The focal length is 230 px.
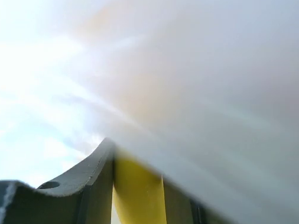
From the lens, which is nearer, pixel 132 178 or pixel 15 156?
pixel 132 178

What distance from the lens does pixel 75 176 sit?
0.272 feet

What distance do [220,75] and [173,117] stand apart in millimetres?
61

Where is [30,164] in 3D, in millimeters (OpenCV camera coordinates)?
(-135, 59, 254)

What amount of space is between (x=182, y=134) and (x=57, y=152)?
0.14 meters

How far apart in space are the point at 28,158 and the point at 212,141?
0.20 meters

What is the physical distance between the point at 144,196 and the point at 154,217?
0.047 ft

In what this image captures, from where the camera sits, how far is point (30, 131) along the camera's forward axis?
0.26 metres

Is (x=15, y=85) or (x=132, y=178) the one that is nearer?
(x=132, y=178)

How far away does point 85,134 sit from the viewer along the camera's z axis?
0.805ft

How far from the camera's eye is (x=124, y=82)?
0.790ft

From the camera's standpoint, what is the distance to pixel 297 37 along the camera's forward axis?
217 mm

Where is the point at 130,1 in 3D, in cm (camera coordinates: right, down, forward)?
(-2.0, -11.6, 24.3)

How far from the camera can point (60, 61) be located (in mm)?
252

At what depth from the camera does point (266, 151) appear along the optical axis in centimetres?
21.8

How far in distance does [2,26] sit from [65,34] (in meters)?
0.08

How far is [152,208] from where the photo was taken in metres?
0.12

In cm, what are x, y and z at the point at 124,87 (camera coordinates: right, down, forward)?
(-2.6, -2.5, 24.1)

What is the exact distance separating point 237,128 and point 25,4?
270 mm

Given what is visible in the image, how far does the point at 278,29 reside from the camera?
0.22 metres
